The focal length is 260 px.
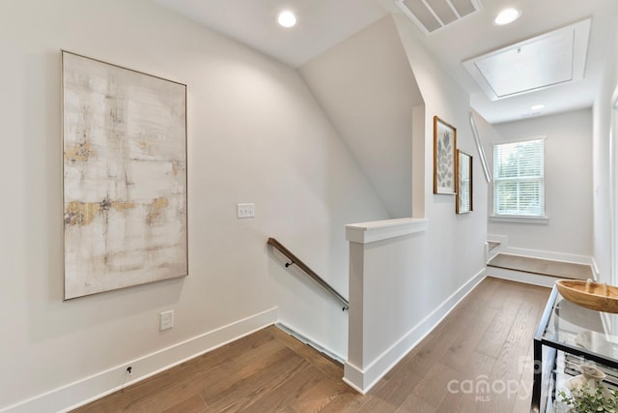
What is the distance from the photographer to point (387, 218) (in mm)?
3812

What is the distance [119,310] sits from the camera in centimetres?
163

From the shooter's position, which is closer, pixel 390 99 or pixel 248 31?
pixel 248 31

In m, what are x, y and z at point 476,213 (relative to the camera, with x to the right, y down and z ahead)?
(2.29, 0.09, 3.56)

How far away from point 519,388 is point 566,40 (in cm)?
273

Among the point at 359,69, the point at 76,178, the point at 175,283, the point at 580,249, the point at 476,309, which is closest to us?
the point at 76,178

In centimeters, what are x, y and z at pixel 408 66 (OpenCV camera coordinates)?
(81, -113, 211)

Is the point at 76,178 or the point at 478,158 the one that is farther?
the point at 478,158

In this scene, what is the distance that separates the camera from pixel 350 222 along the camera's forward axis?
3.24m

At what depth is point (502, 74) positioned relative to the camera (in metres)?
2.82

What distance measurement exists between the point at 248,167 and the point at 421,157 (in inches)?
59.0

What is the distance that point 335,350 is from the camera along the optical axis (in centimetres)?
294

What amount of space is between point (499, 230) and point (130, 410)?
598 centimetres

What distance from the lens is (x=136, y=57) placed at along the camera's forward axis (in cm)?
167

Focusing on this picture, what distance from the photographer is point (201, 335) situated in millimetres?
1979

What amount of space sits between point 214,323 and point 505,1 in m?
3.14

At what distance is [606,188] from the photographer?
98.4 inches

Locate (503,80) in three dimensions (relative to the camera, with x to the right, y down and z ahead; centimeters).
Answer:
(219, -142, 295)

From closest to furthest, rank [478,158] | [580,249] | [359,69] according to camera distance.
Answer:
[359,69] < [478,158] < [580,249]

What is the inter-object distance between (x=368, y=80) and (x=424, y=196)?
45.9 inches

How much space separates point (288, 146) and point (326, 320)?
76.1 inches

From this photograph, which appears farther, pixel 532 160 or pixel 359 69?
pixel 532 160

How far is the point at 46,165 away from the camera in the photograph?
4.59 ft
